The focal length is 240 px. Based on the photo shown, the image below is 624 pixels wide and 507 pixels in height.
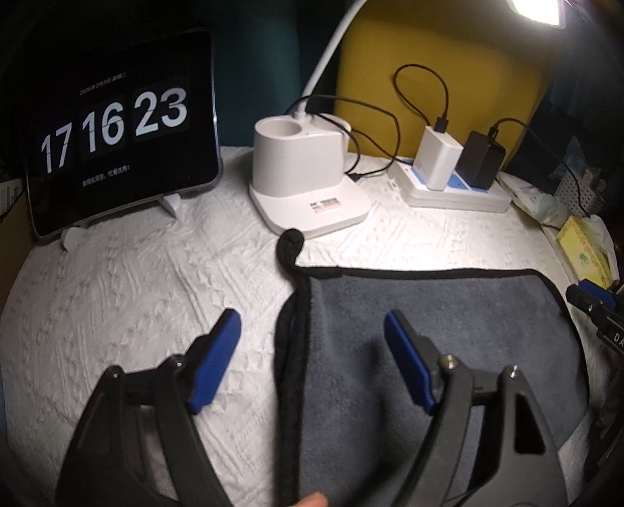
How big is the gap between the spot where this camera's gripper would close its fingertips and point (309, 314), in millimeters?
9

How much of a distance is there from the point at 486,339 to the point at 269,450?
165 millimetres

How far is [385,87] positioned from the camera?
216mm

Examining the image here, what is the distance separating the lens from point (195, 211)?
203 millimetres

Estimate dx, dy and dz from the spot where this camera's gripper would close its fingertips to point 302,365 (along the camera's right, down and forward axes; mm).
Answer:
(-4, 26, -15)

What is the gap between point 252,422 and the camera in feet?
0.34

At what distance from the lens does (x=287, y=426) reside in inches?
3.67

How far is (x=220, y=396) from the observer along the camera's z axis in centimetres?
11.0

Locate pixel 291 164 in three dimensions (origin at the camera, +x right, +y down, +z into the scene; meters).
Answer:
(-0.015, -0.072, 0.190)

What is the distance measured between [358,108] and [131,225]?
279 mm

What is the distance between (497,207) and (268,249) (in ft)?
1.03

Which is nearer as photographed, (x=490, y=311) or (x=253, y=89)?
(x=490, y=311)

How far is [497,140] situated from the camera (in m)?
0.23

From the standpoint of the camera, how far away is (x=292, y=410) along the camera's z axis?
0.323 feet

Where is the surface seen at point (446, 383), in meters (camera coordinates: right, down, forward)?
(0.046, 0.044, 0.061)

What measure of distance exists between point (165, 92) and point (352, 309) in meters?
0.25

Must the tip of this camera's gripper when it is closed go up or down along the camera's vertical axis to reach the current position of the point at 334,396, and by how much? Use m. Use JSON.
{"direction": "down", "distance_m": 0.040}

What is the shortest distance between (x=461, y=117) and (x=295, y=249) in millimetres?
266

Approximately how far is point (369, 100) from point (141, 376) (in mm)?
308

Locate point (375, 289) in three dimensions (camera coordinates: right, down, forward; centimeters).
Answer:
(4.6, 2.7, 16.0)

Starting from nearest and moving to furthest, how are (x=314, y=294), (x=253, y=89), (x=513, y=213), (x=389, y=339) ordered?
(x=389, y=339), (x=314, y=294), (x=253, y=89), (x=513, y=213)

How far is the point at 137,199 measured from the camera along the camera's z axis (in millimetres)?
186

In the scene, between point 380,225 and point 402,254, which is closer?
point 402,254

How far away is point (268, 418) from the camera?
0.347 ft

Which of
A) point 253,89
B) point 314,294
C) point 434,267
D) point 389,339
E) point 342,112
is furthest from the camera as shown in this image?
point 342,112

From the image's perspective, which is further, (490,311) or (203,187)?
(203,187)

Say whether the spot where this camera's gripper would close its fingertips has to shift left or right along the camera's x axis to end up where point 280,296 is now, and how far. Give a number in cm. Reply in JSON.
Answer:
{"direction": "left", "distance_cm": 2.0}
